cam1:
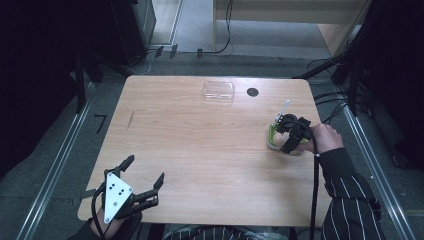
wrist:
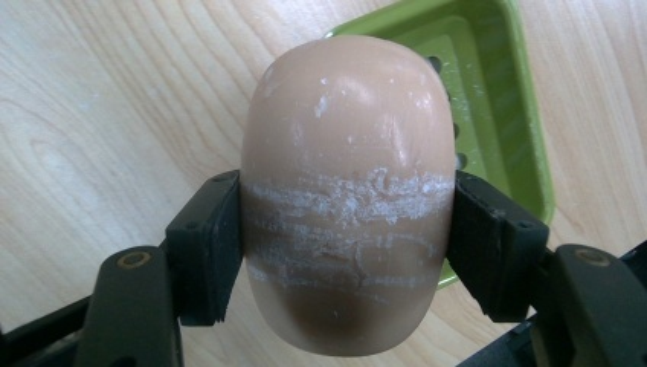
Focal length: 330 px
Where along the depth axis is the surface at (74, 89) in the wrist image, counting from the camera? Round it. About 15 centimeters.
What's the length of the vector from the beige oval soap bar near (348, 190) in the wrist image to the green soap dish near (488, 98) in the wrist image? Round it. approx 13 centimeters
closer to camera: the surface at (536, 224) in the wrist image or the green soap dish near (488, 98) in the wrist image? The surface at (536, 224) in the wrist image sits closer.
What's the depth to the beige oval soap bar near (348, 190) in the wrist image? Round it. 7 centimeters or so.
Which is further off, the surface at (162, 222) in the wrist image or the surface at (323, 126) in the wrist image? Farther: the surface at (162, 222) in the wrist image
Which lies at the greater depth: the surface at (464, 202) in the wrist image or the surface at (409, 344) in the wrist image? The surface at (409, 344) in the wrist image is deeper.
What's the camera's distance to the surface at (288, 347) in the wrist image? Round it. 20 centimeters, roughly.
